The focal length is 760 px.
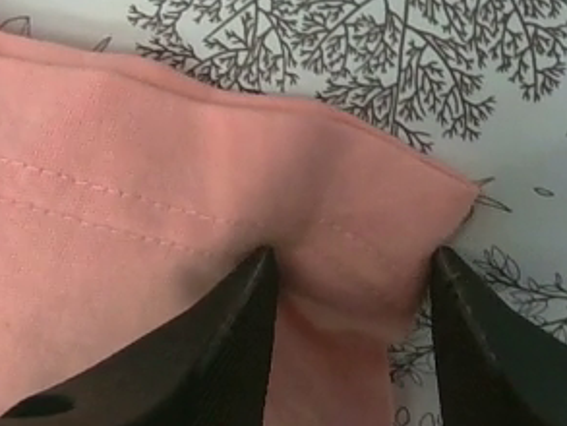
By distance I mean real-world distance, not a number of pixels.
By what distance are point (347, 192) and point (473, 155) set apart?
0.080 ft

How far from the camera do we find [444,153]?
0.458ft

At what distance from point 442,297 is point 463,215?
23 millimetres

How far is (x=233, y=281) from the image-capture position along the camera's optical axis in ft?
0.408

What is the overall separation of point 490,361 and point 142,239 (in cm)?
8.6

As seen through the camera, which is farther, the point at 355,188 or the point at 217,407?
the point at 355,188

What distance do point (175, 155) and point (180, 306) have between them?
0.106 feet

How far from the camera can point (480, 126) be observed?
0.443 ft

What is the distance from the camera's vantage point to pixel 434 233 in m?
0.144

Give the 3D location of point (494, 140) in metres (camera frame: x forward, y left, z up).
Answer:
(0.135, -0.039, 0.013)

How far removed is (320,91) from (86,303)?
2.59 inches

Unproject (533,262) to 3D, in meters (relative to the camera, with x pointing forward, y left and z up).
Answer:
(0.143, -0.048, -0.010)

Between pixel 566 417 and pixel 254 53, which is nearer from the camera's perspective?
pixel 566 417

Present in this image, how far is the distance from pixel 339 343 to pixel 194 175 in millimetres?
46

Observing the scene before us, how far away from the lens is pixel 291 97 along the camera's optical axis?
144 mm

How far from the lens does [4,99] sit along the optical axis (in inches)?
5.90

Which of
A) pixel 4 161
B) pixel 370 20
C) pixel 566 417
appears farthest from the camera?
pixel 4 161

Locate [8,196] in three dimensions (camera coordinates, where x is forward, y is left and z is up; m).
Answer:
(0.158, 0.055, 0.004)

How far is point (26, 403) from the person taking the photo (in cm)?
7.7

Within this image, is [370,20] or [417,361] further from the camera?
[417,361]

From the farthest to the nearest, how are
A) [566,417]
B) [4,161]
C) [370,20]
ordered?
[4,161], [370,20], [566,417]

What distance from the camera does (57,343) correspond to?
16.7cm

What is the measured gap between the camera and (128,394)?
0.081 meters
